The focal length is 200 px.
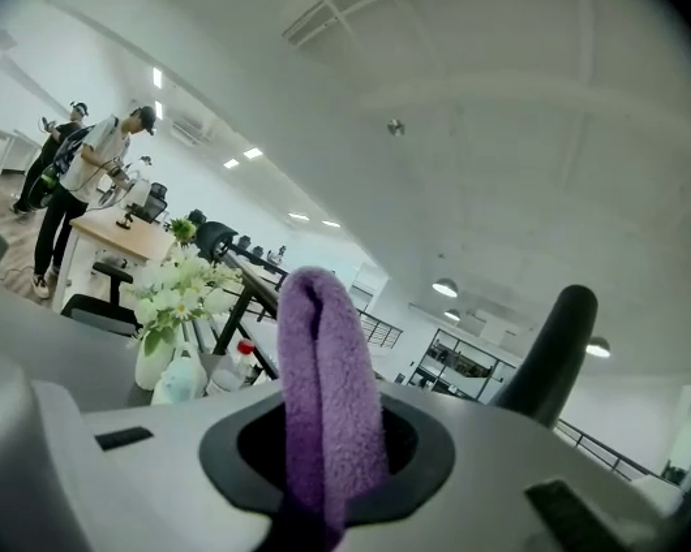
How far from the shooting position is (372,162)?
285.0 centimetres

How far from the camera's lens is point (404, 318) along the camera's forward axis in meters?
6.58

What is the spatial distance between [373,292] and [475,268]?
102.49 inches

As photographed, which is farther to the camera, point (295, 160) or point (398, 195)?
point (398, 195)

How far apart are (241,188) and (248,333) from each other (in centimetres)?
664.0

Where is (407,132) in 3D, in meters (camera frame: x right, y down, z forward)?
(0.851, -1.919, 2.256)

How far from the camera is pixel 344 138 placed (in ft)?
8.08

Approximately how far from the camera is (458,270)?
4282mm

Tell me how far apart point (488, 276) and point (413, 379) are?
3943mm

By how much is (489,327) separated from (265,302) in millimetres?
5805

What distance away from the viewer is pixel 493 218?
2677 mm

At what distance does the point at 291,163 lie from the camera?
2.36 metres

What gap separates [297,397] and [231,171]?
7.36 metres

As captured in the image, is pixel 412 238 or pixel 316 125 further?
pixel 412 238

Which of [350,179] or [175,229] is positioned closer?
[175,229]

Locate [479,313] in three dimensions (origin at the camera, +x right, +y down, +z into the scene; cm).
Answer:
(372.2, 101.8, 491.5)

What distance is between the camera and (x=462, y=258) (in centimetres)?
389.4

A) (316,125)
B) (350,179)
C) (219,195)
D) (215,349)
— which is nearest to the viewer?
(215,349)

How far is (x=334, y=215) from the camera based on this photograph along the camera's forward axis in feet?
10.70

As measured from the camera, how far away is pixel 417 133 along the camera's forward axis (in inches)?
86.86

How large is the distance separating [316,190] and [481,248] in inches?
123.68

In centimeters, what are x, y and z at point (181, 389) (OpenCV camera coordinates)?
(-23.7, 16.9, 21.0)

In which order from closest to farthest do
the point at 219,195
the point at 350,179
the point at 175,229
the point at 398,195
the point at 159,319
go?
the point at 159,319 → the point at 175,229 → the point at 350,179 → the point at 398,195 → the point at 219,195
